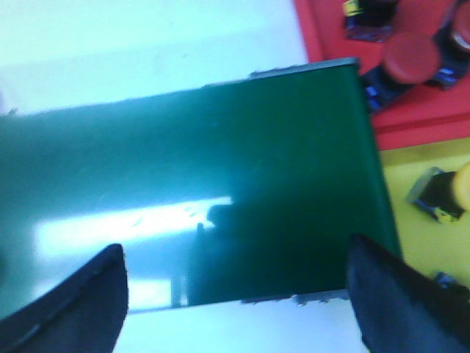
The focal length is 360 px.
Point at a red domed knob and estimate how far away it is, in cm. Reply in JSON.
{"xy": [412, 58], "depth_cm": 24.7}
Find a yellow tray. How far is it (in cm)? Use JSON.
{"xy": [435, 246], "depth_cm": 30.1}
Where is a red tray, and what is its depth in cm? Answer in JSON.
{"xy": [429, 114], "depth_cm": 31.6}
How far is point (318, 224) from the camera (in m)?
0.24
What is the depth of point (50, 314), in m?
0.07
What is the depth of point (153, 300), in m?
0.23
